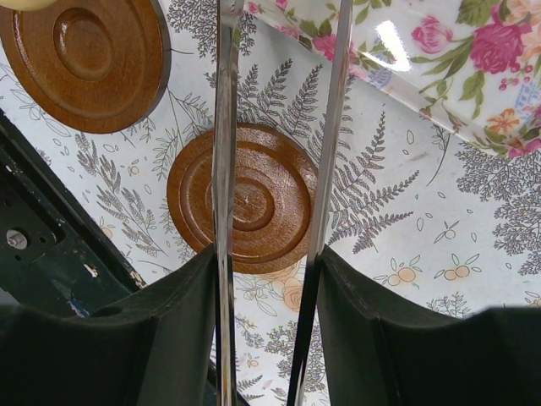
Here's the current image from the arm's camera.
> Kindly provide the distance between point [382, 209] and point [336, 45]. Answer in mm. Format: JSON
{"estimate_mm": 106}
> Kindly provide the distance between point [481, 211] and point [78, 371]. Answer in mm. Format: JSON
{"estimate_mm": 231}
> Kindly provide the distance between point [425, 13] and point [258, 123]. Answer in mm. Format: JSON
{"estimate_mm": 108}
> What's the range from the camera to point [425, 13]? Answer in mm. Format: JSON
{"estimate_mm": 170}
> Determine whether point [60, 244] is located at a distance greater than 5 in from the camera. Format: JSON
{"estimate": true}
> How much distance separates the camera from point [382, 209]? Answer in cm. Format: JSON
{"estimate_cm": 22.1}
